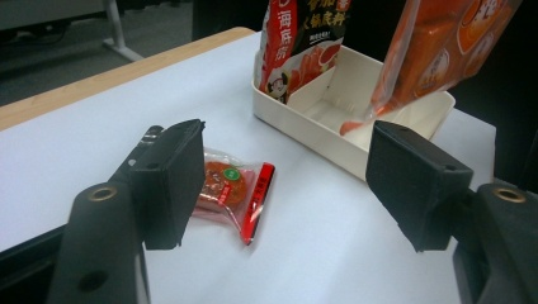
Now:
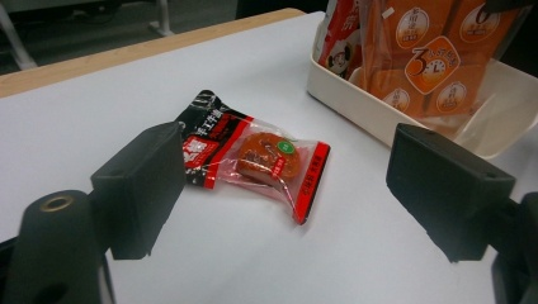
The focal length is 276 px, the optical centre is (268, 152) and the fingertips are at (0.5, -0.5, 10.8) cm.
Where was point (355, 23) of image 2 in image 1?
[288, 52]
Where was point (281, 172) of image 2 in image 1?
[226, 200]
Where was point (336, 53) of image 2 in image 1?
[274, 80]
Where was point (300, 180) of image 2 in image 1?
[245, 204]
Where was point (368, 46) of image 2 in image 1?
[305, 70]
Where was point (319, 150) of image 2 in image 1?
[264, 171]
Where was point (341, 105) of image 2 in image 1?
[285, 126]
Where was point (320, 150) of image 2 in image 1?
[265, 171]
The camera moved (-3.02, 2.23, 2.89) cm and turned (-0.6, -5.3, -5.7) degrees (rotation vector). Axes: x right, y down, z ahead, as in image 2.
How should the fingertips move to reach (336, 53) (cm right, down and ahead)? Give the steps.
Match in image 1: (274, 80)
Lens distortion: small
Without the rotation = (274, 80) rotated by (0.6, 5.3, 5.7) degrees = (307, 79)
Shift in x = 307 - 336 = -29 px
Pixels from centre = 307 - 268 = 39 px
Depth = (focal length * move right - pixels from centre * move ahead) / shift = (276 * (-3.02) - 39 * 2.89) / (-29) = (-833.52 - 112.71) / (-29) = -946.23 / (-29) = 32.6 cm
Right of the camera = (x - centre x) * depth / focal length = (336 - 268) * 32.6 / 276 = 8.0 cm
Down from the camera = (y - centre y) * depth / focal length = (53 - 152) * 32.6 / 276 = -11.7 cm
From the fingertips = (right, down, depth) - fingertips = (8.0, -11.7, 32.6) - (0.5, -0.5, 10.8) = (7.5, -11.2, 21.8) cm
Between the fingers? no
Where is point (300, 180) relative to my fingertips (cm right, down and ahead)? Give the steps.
Match in image 1: (245, 204)
Lens distortion: small
Without the rotation = (245, 204) rotated by (0.6, 5.3, 5.7) degrees = (266, 200)
Shift in x = 266 - 300 = -34 px
Pixels from centre = 266 - 268 = -2 px
Depth = (focal length * move right - pixels from centre * move ahead) / shift = (276 * (-3.02) - (-2) * 2.89) / (-34) = (-833.52 - (-5.78)) / (-34) = -827.74 / (-34) = 24.3 cm
Right of the camera = (x - centre x) * depth / focal length = (300 - 268) * 24.3 / 276 = 2.8 cm
Down from the camera = (y - centre y) * depth / focal length = (180 - 152) * 24.3 / 276 = 2.5 cm
From the fingertips = (right, down, depth) - fingertips = (2.8, 2.5, 24.3) - (0.5, -0.5, 10.8) = (2.3, 3.0, 13.5) cm
Between the fingers? no
